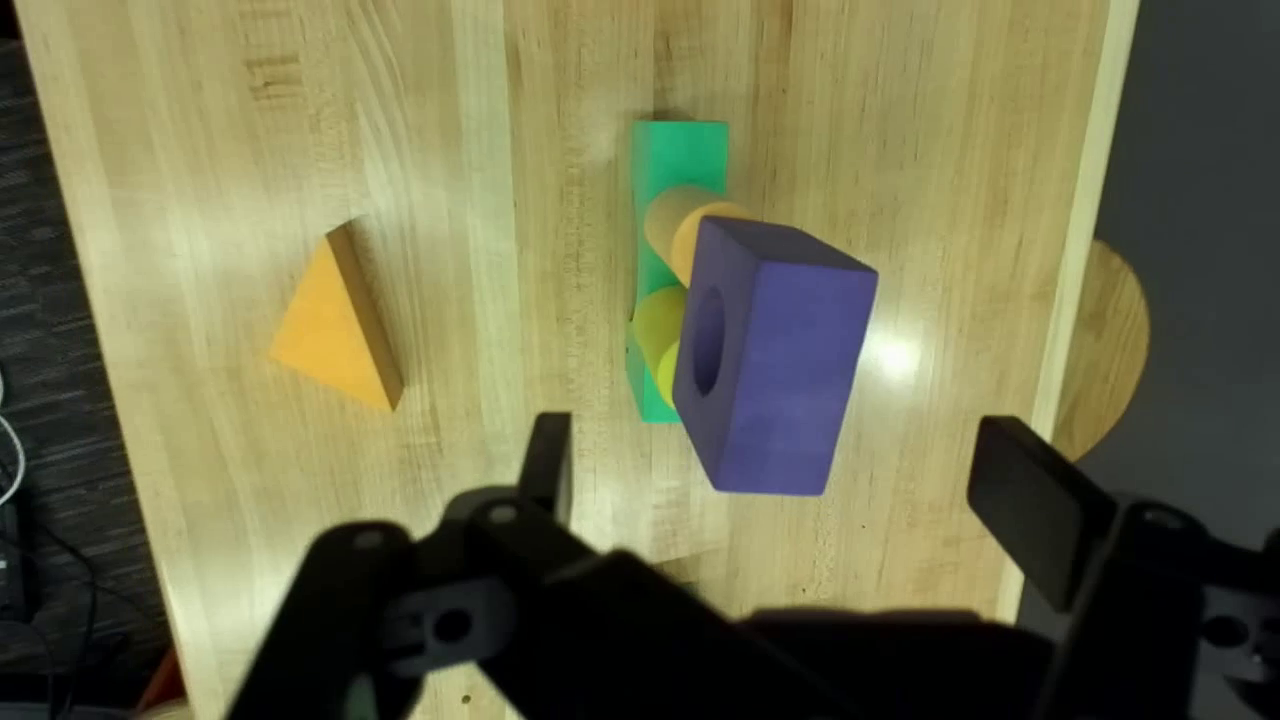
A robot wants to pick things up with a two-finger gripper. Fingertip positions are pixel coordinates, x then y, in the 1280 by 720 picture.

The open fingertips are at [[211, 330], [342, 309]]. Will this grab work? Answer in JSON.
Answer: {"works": false, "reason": "finger_hits_object"}

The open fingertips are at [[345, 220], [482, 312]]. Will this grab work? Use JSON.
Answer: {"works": false, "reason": "slips"}

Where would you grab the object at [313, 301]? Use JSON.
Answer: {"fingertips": [[268, 338], [393, 307]]}

